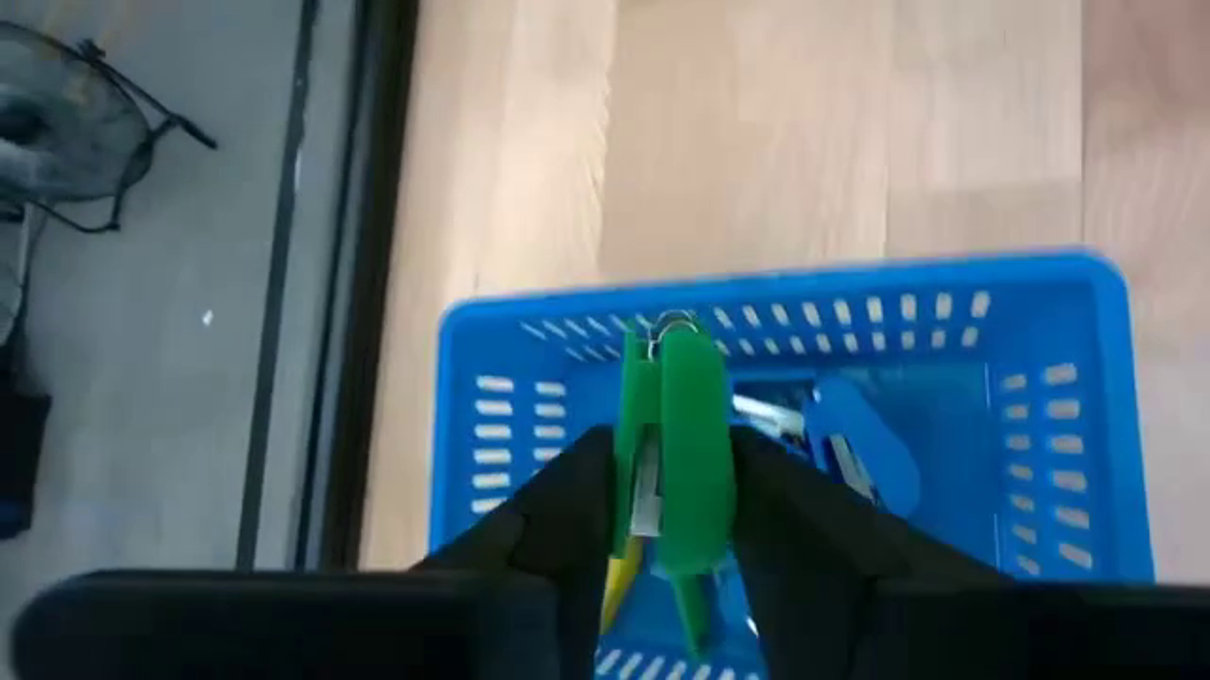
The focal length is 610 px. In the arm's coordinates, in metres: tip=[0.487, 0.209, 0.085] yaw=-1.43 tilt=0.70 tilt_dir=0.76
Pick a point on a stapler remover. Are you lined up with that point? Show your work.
Stapler remover: pixel (679, 444)
Where the gripper would land, going straight down: (667, 453)
Error right in the image: about 0.008 m
Error up in the image: about 0.001 m
Image right, in the arm's axes = (cos(yaw), sin(yaw)) = (cos(-1.43), sin(-1.43)) = (0.140, -0.990)
Image up, in the arm's axes = (-sin(yaw), cos(yaw)) = (0.990, 0.140)
Move = error right * image right + error up * image up = 0.008 * (0.140, -0.990) + 0.001 * (0.990, 0.140) = (0.002, -0.008) m
New position = tip + move = (0.487, 0.209) + (0.002, -0.008) = (0.489, 0.201) m
Length of the move = sqrt(0.002^2 + (-0.008)^2) = 0.008 m
Lined up (within 0.02 m)? 0.008 < 0.02, so yes
